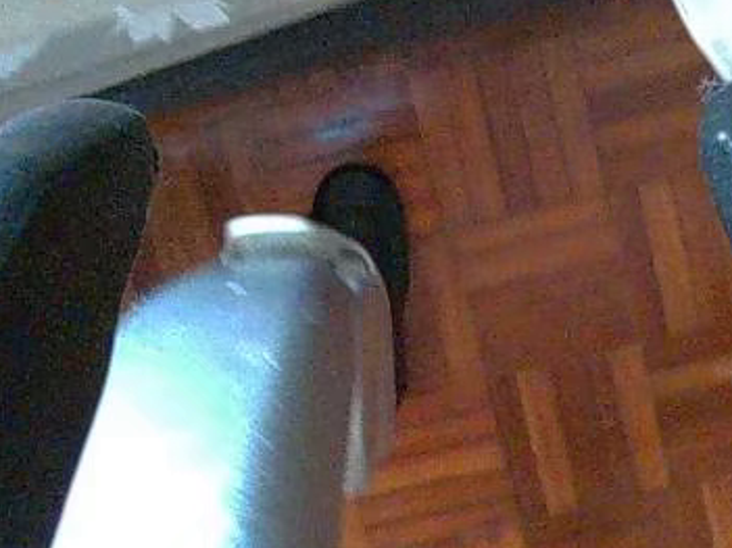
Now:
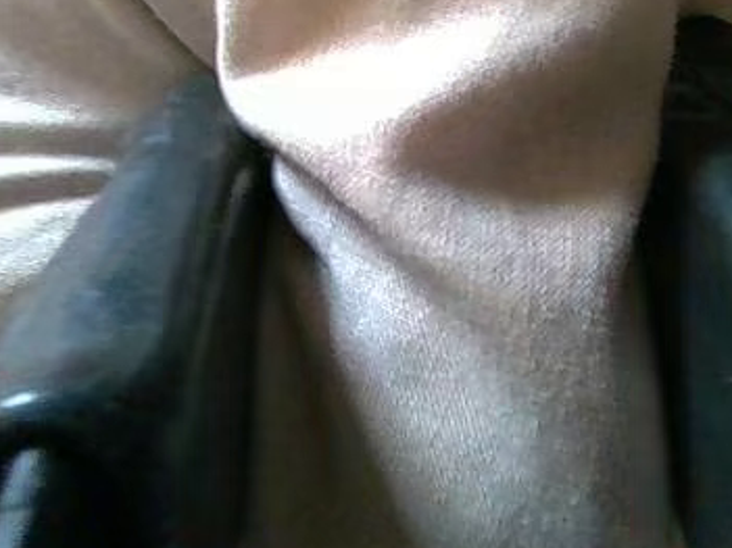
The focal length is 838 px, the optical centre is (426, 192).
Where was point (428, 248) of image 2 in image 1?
out of view
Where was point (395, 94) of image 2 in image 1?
out of view
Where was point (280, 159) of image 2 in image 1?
out of view
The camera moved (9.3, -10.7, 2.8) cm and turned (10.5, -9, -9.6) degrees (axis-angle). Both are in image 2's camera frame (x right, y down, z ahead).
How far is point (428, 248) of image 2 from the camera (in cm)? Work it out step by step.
Match in image 1: out of view, so can't triangulate
Depth ≈ 6.5 cm
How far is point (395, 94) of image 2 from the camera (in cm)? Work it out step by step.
Match in image 1: out of view, so can't triangulate
Depth ≈ 6.2 cm
